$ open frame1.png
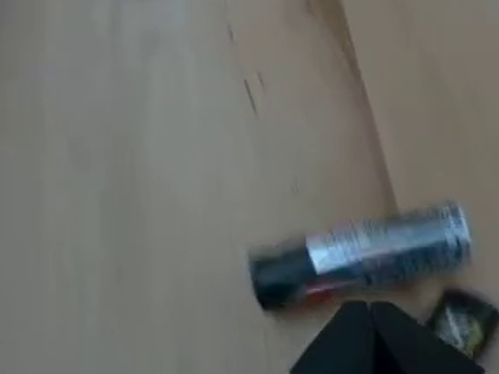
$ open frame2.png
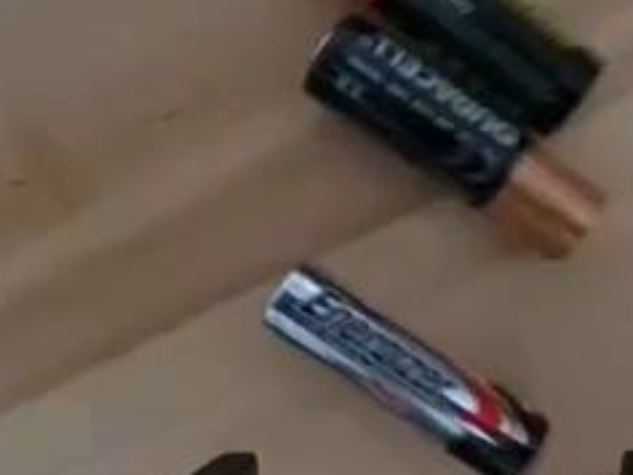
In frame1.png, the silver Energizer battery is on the right.
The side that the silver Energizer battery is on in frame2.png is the right.
